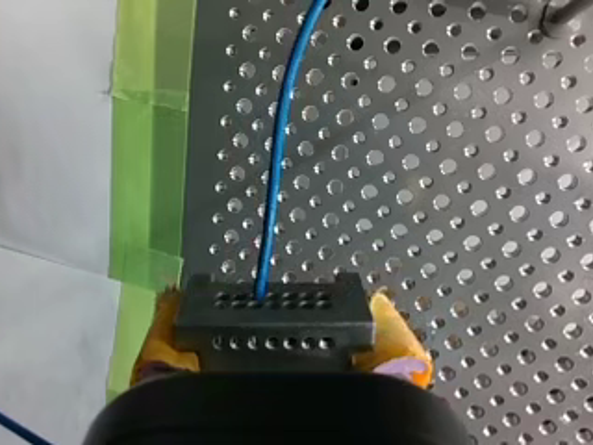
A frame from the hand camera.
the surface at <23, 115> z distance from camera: 362 mm
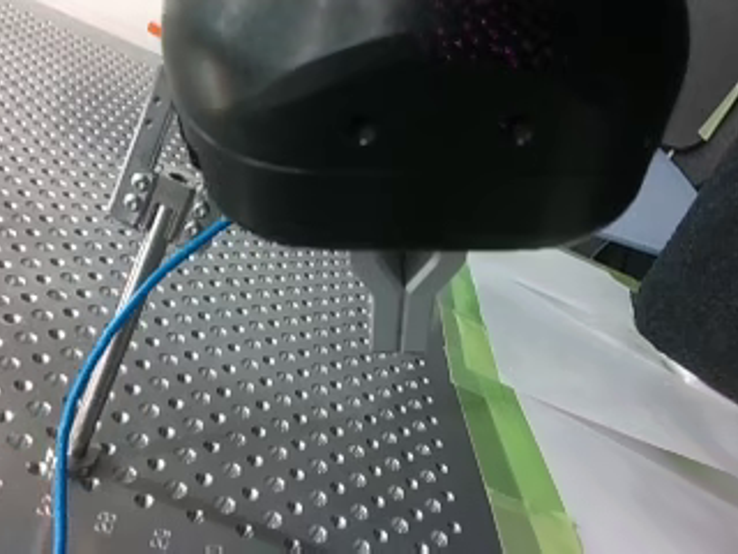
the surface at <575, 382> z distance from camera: 557 mm
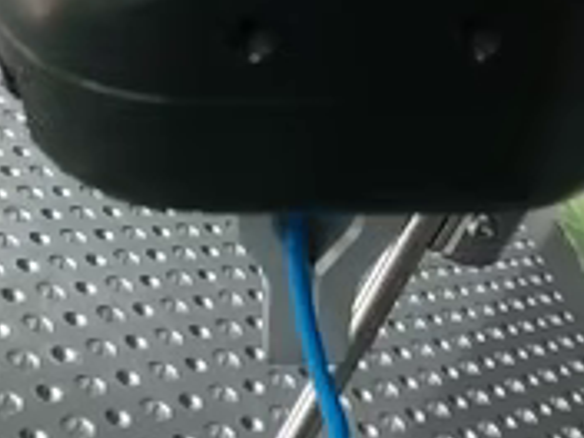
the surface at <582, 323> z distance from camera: 491 mm
